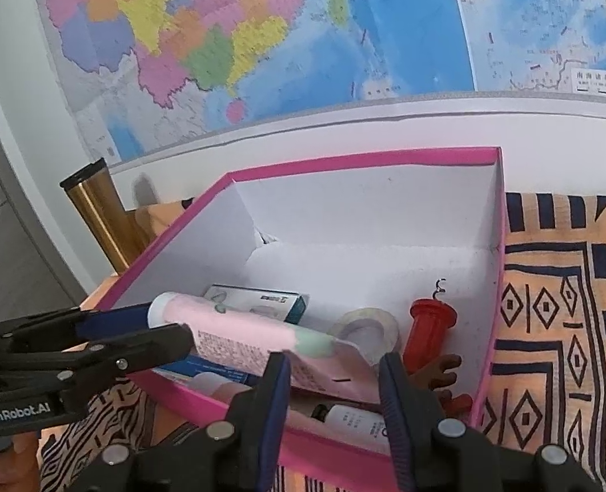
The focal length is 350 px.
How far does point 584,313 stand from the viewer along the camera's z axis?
212 millimetres

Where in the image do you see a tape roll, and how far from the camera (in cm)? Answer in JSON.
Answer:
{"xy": [369, 328], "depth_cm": 27.3}

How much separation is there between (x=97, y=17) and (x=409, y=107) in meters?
0.528

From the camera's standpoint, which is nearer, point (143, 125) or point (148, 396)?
point (148, 396)

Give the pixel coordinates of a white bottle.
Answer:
(352, 419)

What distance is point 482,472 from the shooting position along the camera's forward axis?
55 mm

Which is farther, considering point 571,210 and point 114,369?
point 571,210

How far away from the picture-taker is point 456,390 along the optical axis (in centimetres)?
20.5

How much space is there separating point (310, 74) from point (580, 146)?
0.264 meters

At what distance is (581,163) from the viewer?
0.229 metres

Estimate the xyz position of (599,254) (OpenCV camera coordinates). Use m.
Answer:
(0.255, 0.001, 0.224)

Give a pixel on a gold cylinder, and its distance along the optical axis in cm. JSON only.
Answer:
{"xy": [100, 214], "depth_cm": 49.5}

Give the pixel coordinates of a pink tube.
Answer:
[243, 334]

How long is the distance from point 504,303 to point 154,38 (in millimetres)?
523

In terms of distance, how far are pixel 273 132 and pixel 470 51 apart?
0.778ft

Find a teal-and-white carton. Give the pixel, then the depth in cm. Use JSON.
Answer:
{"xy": [260, 302], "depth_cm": 32.4}

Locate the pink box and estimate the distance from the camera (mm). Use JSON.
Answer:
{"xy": [363, 160], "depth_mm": 303}

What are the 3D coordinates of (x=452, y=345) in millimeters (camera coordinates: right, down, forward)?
(110, 72, 236)

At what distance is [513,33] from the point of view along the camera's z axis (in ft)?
0.672

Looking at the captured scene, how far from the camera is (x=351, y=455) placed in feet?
0.358

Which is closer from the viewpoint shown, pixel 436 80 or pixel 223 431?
pixel 223 431

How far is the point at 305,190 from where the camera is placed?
0.360 meters

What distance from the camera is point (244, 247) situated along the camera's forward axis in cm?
42.2
